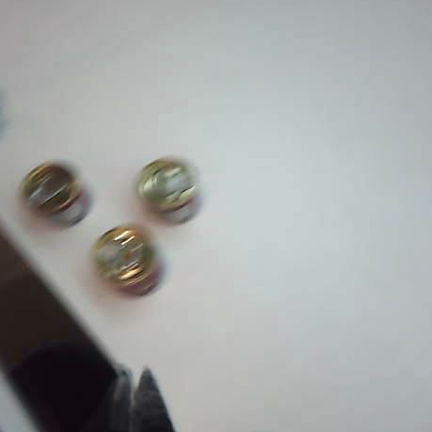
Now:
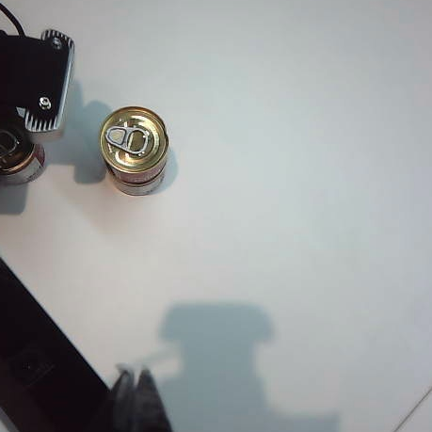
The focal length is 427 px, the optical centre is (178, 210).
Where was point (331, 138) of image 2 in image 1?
[371, 162]
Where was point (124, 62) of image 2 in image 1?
[165, 115]
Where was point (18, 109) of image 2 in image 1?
moved
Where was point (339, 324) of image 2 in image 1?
[405, 350]
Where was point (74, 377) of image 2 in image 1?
out of view
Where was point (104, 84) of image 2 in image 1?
[147, 134]
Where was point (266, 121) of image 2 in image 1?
[301, 152]
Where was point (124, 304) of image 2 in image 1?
[164, 330]
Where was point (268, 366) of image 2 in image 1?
[326, 399]
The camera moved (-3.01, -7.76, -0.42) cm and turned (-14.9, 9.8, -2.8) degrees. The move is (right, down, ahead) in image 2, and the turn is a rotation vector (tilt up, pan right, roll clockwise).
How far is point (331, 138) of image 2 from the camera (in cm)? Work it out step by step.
Same point in image 1: (371, 162)
Lens distortion: small
Corrected for the turn = (371, 162) rotated by (14.9, -9.8, 2.8) degrees = (302, 58)
Disparity in y = 58 - 138 = -80 px
Pixels from centre = 58 - 210 = -152 px
Depth = (focal length * move down - pixels from centre * move ahead) / disparity = (427 * (-7.76) - (-152) * (-0.42)) / (-80) = (-3313.52 - 63.84) / (-80) = -3377.36 / (-80) = 42.2 cm
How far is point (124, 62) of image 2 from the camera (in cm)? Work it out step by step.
Same point in image 1: (165, 115)
Lens distortion: small
Corrected for the turn = (165, 115) rotated by (14.9, -9.8, 2.8) degrees = (93, -18)
Disparity in y = -18 - 62 = -80 px
Pixels from centre = -18 - 210 = -228 px
Depth = (focal length * move down - pixels from centre * move ahead) / disparity = (427 * (-7.76) - (-228) * (-0.42)) / (-80) = (-3313.52 - 95.76) / (-80) = -3409.28 / (-80) = 42.6 cm
